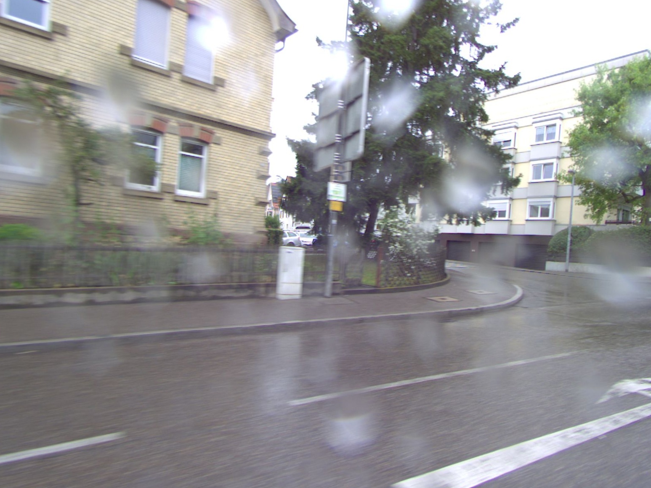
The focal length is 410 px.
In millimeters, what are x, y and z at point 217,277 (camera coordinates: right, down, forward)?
(-2261, 663, 8649)

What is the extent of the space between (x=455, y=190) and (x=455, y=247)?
2350 cm

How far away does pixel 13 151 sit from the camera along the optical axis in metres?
8.81

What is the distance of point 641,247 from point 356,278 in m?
16.5

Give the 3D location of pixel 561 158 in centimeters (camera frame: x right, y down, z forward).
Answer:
(1708, -594, 2991)

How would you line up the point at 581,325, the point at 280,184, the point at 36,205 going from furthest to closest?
the point at 280,184, the point at 36,205, the point at 581,325

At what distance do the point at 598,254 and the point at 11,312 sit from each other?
23235mm

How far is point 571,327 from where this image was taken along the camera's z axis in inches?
293

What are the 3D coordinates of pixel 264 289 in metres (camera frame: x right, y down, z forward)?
(-1.31, 0.94, 8.94)

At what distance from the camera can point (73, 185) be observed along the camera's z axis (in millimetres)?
8691

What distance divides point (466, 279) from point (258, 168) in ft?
23.6

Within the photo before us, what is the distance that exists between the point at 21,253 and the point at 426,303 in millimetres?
7527

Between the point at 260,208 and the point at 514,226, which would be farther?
the point at 514,226

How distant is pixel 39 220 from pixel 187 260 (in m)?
3.60

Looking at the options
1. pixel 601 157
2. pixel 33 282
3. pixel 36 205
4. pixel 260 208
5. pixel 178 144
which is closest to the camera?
pixel 33 282

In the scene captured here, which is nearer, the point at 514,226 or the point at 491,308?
the point at 491,308

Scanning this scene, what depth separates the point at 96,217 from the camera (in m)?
8.77

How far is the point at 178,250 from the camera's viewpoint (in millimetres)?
8204

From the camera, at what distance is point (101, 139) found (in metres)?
9.60

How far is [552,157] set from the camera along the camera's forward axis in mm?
29962

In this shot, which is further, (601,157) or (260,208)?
(601,157)

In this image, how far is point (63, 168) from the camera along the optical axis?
916cm

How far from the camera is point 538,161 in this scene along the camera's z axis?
101 ft
